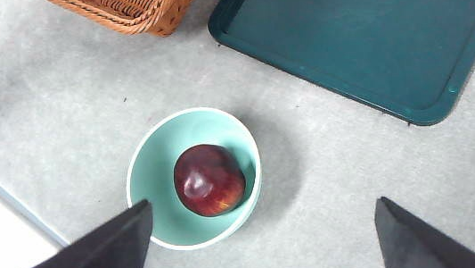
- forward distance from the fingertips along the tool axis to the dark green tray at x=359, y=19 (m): 0.307
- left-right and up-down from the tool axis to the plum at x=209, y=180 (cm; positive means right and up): (-4.5, -9.6)
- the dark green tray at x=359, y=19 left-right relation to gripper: right
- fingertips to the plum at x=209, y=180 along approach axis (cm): 18.2
